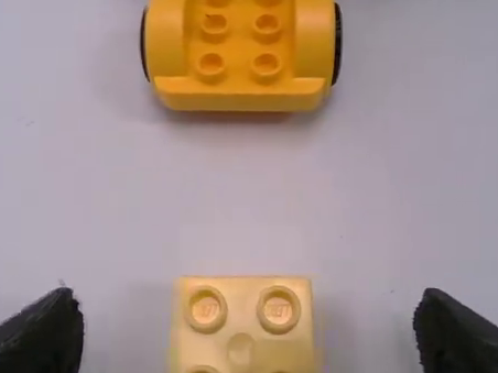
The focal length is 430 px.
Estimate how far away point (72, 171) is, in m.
0.139
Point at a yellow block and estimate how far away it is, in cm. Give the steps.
Pixel: (244, 351)
Opposite edges: (171, 347), (314, 347)
Size in the image = 314 - 171 = 143 px
Physical size ≈ 3.1 cm
Distance from the camera = focal length · physical size / size in the image = 430 · 3.1 / 143 = 9.3 cm
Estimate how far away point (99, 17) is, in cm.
17.1
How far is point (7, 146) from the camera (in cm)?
14.4
